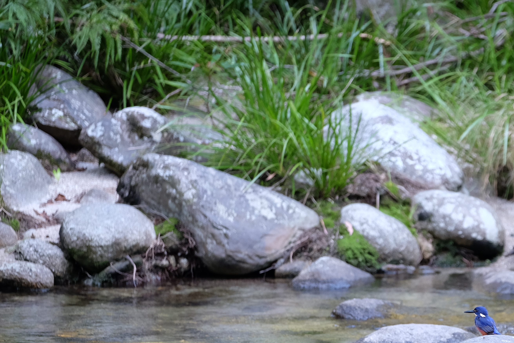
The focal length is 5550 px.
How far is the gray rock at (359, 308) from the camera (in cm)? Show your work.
Opposite edges: (333, 309), (389, 309)
Actual size ~ 23.0 cm
Size in the image = 389 - 333 = 56 px
Depth = focal length * actual size / size in the image = 5550 * 23.0 / 56 = 2279.5 cm
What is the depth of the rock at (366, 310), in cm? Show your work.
Opposite edges: (332, 310), (388, 310)
Actual size ~ 22.9 cm
Size in the image = 388 - 332 = 56 px
Depth = focal length * actual size / size in the image = 5550 * 22.9 / 56 = 2269.6 cm
